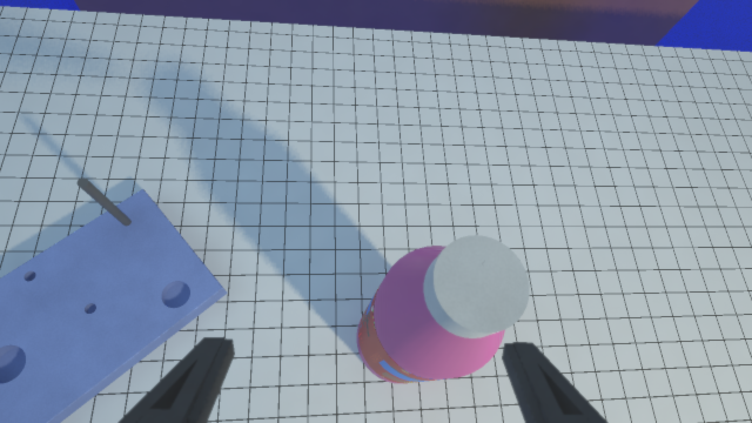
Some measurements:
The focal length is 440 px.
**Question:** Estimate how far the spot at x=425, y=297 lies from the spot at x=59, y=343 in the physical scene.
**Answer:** 8.1 inches

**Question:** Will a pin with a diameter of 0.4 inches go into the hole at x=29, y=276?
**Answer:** nope

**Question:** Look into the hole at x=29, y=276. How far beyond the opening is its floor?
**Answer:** 0.2 inches

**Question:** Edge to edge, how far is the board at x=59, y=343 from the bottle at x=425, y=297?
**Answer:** 3.2 inches

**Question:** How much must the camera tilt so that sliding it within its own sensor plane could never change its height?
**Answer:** 24°

